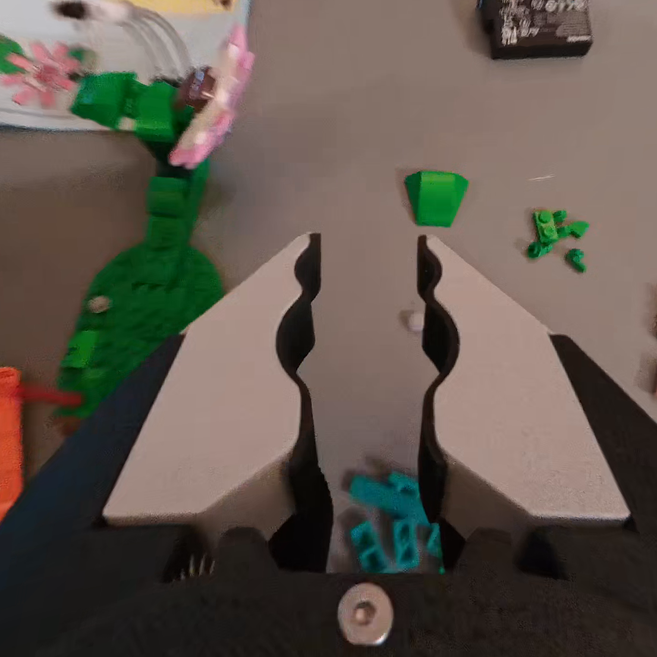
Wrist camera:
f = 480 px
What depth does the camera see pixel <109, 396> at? 8.7cm.
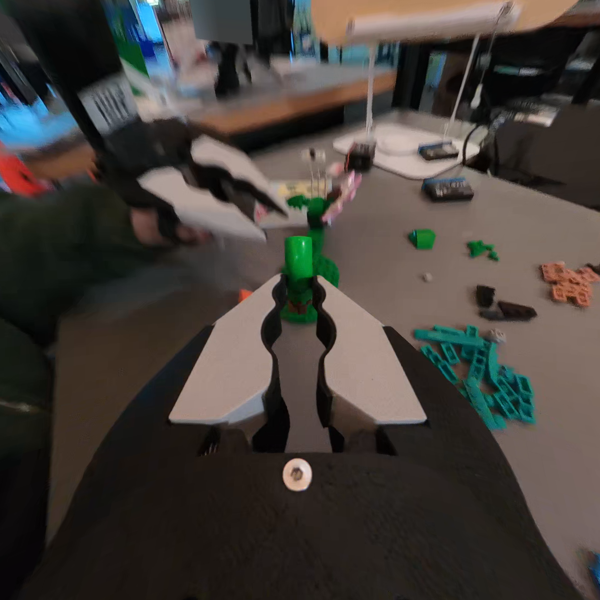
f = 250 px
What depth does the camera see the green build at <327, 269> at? 26.9cm.
